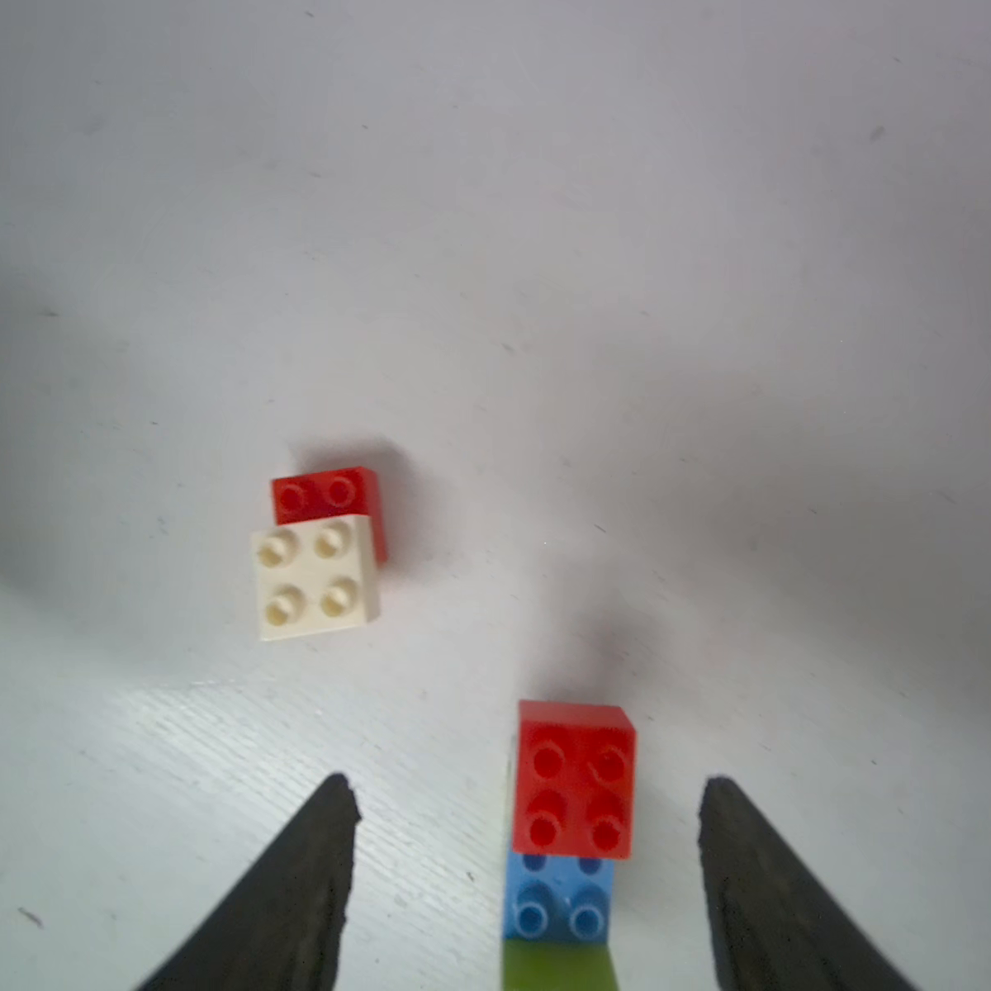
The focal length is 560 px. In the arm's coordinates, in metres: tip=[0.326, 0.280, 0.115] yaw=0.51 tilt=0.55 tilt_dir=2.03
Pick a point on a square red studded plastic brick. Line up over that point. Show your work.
Square red studded plastic brick: pixel (576, 741)
Where the gripper would land: (505, 671)
Gap right in the image ≈ 0.017 m
Gap up in the image ≈ -0.006 m
Image right, in the arm's axes = (cos(yaw), sin(yaw)) = (cos(0.51), sin(0.51)) = (0.873, 0.488)
Image up, in the arm's axes = (-sin(yaw), cos(yaw)) = (-0.488, 0.873)
Move = gap right × image right + gap up × image up = 0.017 × (0.873, 0.488) + (-0.006) × (-0.488, 0.873) = (0.018, 0.003) m
Goal = tip + move = (0.326, 0.280) + (0.018, 0.003) = (0.344, 0.283) m
Length of the move = √(0.018² + 0.003²) = 0.018 m
Lined up before moving (within 0.02 m)? 0.018 < 0.02, so yes
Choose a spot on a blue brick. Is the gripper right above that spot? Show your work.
Blue brick: pixel (559, 889)
Where the gripper would land: (505, 671)
Gap right in the image ≈ 0.015 m
Gap up in the image ≈ -0.051 m
Image right, in the arm's axes = (cos(yaw), sin(yaw)) = (cos(0.51), sin(0.51)) = (0.873, 0.488)
Image up, in the arm's axes = (-sin(yaw), cos(yaw)) = (-0.488, 0.873)
Move = gap right × image right + gap up × image up = 0.015 × (0.873, 0.488) + (-0.051) × (-0.488, 0.873) = (0.038, -0.037) m
Goal = tip + move = (0.326, 0.280) + (0.038, -0.037) = (0.364, 0.243) m
Length of the move = √(0.038² + (-0.037)²) = 0.053 m
Lined up (within 0.02 m)? 0.053 ≥ 0.02, so no
